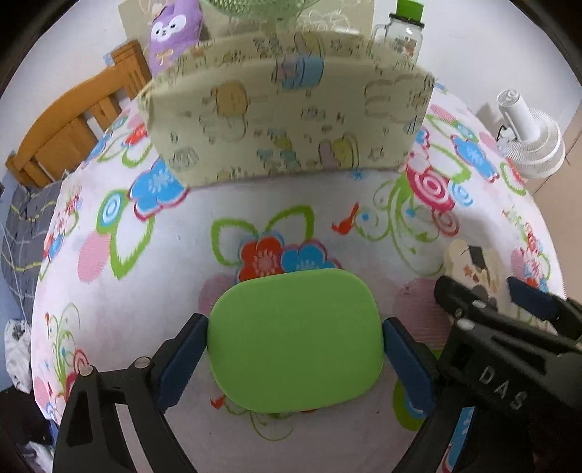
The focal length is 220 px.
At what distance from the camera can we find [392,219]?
0.517ft

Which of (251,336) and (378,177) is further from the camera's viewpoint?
(378,177)

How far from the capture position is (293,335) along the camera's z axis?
0.104m

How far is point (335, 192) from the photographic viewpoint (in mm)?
169

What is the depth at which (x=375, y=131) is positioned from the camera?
0.133 m

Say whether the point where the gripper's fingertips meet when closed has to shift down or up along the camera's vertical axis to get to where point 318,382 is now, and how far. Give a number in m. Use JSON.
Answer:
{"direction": "down", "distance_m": 0.029}

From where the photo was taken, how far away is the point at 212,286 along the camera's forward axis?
14.0 centimetres

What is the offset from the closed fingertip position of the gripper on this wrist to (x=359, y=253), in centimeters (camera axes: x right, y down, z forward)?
(4.5, -3.6, 1.7)

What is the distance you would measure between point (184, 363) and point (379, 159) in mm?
188

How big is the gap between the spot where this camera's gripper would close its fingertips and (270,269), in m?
0.032

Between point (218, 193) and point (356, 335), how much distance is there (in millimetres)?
147

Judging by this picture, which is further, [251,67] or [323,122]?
[323,122]

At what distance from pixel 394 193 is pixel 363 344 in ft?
0.412

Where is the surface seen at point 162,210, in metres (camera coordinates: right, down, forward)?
(-0.113, -0.038, 0.167)

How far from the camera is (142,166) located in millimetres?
196

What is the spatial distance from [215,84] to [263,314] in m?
0.126

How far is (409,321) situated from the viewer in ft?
0.418

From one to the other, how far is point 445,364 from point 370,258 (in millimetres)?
93

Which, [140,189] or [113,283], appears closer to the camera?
[113,283]

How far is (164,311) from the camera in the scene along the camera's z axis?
133 mm

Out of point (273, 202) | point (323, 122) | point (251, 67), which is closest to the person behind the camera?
point (251, 67)

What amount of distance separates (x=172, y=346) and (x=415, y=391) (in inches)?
3.97

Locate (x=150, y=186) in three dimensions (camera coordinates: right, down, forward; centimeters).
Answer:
(-14.1, -6.8, 18.1)

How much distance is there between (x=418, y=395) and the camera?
0.063 m

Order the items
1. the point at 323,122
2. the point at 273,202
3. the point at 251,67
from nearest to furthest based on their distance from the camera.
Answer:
the point at 251,67 → the point at 323,122 → the point at 273,202

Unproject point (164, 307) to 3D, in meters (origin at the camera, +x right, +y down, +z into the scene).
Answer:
(-0.090, 0.037, 0.134)

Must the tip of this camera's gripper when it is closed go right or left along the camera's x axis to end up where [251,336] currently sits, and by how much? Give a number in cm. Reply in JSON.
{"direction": "left", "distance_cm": 2.1}
